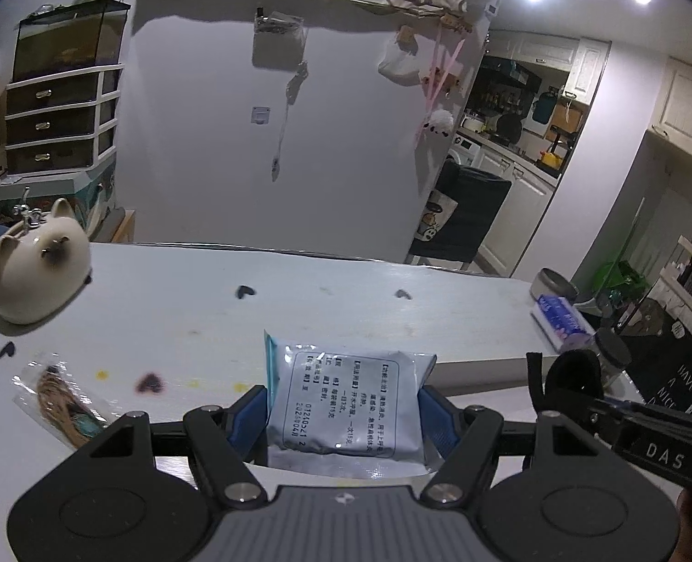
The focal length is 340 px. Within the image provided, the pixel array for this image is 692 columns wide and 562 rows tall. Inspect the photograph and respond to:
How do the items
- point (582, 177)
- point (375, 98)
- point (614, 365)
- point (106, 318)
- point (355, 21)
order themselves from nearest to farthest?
point (106, 318), point (614, 365), point (355, 21), point (375, 98), point (582, 177)

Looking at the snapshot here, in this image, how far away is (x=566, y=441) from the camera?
0.238ft

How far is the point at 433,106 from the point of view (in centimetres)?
104.2

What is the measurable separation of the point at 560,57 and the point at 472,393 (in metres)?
2.561

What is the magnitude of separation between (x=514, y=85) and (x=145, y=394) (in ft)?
11.341

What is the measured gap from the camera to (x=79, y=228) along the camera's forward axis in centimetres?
37.6

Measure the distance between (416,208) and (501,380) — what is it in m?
0.963

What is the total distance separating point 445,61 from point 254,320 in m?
1.048

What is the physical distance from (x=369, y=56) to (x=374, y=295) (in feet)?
2.702

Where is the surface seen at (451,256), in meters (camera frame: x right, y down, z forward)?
(0.490, -0.118, 1.550)

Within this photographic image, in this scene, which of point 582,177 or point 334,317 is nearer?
point 334,317

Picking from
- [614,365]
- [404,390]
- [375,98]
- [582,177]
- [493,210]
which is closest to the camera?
[404,390]

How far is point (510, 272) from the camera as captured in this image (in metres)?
2.197

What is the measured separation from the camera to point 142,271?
17.75 inches

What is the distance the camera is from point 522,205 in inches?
82.45

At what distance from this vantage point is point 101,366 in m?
0.305

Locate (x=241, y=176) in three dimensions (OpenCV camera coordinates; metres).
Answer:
(-0.346, -0.356, 1.075)

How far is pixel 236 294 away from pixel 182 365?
0.147 metres

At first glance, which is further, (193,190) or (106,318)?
(193,190)

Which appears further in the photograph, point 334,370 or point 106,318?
point 106,318

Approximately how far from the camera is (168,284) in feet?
1.458

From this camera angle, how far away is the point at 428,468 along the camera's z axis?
12.2 cm

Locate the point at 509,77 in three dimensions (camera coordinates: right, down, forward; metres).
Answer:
(1.416, -1.824, 2.377)
